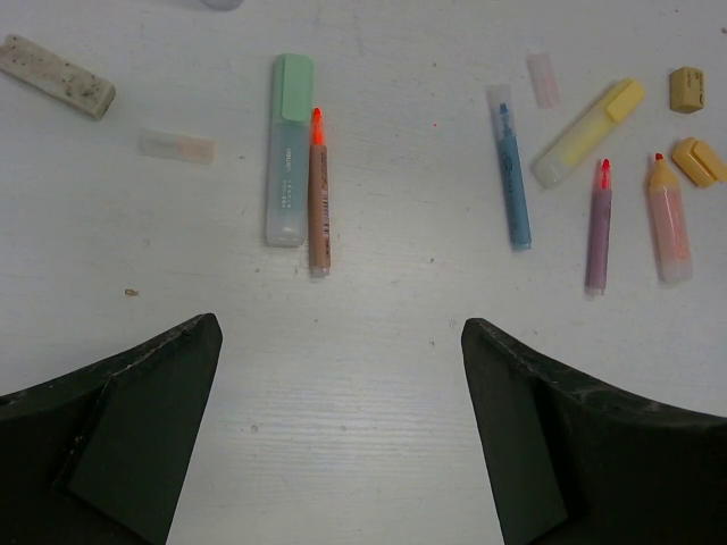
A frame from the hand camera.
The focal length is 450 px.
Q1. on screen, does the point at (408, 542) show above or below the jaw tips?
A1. below

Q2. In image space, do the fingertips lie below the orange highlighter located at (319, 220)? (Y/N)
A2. Y

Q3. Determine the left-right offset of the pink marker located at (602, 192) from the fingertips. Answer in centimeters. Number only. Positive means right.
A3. 19.1

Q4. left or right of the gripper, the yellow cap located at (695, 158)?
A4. right

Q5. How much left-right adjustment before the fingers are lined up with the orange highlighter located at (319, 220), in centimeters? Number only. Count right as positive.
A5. -1.7

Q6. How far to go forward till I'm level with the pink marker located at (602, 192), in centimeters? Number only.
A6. 18.0

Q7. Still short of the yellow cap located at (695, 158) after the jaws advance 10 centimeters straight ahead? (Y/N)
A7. Y

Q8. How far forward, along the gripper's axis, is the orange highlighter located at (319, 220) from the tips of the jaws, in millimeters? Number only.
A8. 117

